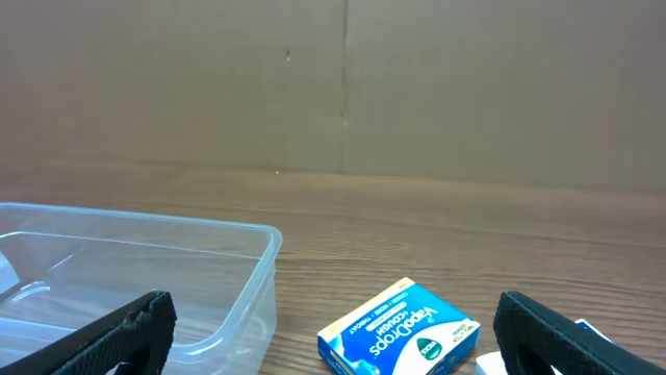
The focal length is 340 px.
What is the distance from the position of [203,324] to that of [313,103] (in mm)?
417

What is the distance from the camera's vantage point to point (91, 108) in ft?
2.301

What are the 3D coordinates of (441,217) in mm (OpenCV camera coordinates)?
(163, 45, 492)

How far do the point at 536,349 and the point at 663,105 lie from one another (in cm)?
65.8

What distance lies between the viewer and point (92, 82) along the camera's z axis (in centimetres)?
67.6

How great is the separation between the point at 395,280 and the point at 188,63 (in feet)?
1.760

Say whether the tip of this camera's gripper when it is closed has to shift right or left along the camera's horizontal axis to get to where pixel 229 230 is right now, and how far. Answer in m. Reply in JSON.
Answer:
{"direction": "left", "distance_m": 0.090}

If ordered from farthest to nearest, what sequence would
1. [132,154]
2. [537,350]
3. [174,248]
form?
[132,154] → [174,248] → [537,350]

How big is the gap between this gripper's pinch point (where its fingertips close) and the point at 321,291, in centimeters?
27.8

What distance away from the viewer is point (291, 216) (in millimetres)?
505

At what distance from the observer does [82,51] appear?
0.652m

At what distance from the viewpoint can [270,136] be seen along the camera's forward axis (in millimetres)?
656

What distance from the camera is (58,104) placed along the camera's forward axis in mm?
711

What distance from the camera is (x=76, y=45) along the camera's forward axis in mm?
649

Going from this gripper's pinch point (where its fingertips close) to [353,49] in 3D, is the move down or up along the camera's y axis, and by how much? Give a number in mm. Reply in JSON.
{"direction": "up", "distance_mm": 264}

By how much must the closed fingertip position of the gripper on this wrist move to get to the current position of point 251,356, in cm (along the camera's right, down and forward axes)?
(-6.2, 9.9, 16.9)

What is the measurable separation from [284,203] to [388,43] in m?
0.312

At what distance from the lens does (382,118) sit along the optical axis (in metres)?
0.602

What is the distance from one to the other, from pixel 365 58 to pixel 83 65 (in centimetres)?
55.7

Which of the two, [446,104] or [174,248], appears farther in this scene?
[446,104]

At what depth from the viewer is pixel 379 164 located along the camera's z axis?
63.7 cm

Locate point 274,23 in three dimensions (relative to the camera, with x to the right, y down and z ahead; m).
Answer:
(-0.095, -0.277, 0.572)

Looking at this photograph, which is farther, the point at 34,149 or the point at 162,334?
the point at 34,149

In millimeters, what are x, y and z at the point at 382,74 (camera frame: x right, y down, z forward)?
(89, -190, 574)

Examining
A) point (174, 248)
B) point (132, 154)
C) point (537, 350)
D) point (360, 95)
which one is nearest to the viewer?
point (537, 350)

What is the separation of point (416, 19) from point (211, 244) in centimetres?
45.8
